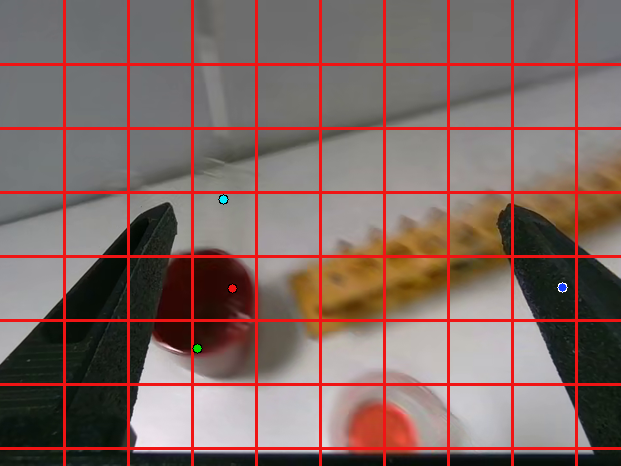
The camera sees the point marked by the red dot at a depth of 13.4 inches.
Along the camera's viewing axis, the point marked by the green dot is 14.0 inches out.
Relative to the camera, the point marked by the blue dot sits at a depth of 3.6 inches.
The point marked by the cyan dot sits 18.1 inches from the camera.
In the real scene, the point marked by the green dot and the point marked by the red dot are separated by 2.5 inches, point to point.
